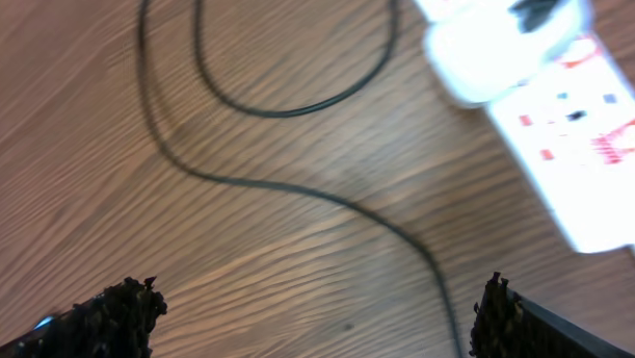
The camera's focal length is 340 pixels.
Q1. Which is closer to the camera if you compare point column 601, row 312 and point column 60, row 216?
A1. Between point column 601, row 312 and point column 60, row 216, the one closer to the camera is point column 601, row 312.

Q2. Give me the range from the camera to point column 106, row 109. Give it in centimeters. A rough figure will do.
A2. In camera coordinates, point column 106, row 109 has a depth of 30cm.

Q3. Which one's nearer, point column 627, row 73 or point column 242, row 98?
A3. The nearer to the camera, of point column 627, row 73 and point column 242, row 98, is point column 627, row 73.

